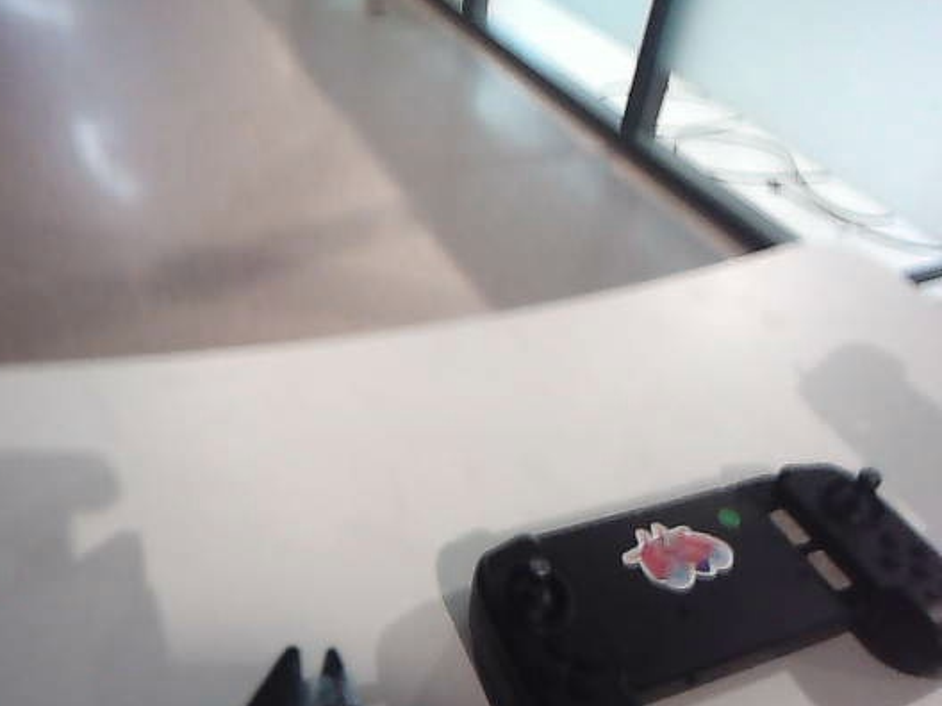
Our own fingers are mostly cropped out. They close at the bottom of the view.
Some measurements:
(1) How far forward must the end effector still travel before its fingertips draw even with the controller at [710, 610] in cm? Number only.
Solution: 19
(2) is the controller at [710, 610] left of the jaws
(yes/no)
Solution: no
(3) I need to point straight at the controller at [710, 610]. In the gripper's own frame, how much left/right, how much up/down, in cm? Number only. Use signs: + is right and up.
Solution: [15, -18]
